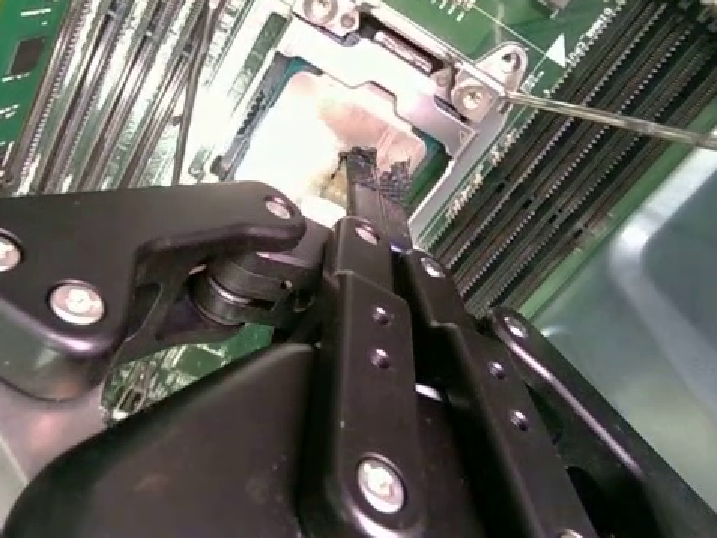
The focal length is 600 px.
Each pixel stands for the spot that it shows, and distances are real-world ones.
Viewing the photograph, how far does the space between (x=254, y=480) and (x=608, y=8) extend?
0.481 ft

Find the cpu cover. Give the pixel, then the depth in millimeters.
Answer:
(438, 83), 158 millimeters

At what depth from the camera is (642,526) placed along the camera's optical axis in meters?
0.089

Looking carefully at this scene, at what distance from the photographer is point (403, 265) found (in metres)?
0.125

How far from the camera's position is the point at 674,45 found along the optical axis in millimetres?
158

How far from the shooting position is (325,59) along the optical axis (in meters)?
0.148

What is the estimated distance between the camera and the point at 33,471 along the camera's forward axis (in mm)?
60

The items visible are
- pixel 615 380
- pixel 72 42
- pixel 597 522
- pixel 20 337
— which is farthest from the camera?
pixel 615 380

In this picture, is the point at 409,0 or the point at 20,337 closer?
the point at 20,337

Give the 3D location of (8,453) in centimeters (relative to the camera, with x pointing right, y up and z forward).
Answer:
(-3.7, -1.9, 6.1)

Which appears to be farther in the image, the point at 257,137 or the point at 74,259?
the point at 257,137

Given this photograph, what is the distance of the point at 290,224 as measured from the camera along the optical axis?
11.0cm

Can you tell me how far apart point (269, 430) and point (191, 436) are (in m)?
0.010

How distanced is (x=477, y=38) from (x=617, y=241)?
0.079 metres

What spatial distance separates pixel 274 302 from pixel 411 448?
0.048 meters

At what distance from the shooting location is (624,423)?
0.108 m

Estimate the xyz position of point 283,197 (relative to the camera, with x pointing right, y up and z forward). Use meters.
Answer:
(-0.015, 0.014, 0.117)

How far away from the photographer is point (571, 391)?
4.33 inches

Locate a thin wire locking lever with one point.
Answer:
(633,125)
